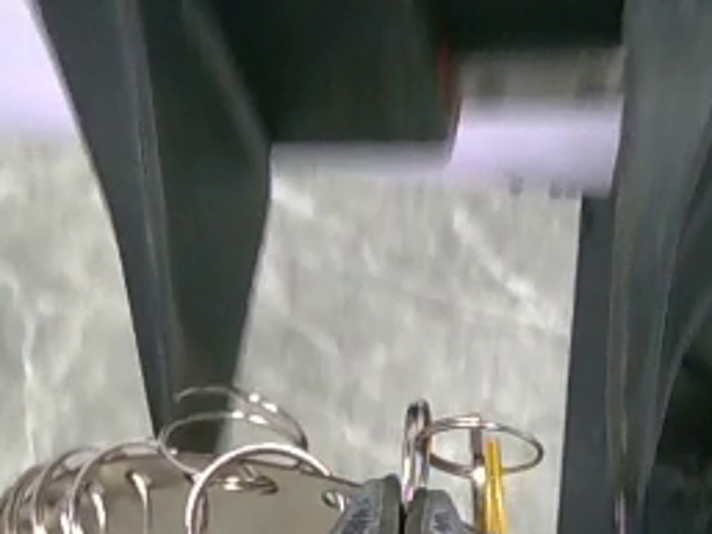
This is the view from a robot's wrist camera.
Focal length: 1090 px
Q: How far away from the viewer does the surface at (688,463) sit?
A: 21.6 in
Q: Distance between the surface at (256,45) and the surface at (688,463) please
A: 16.4 in
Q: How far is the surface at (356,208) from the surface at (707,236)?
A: 22.9 in
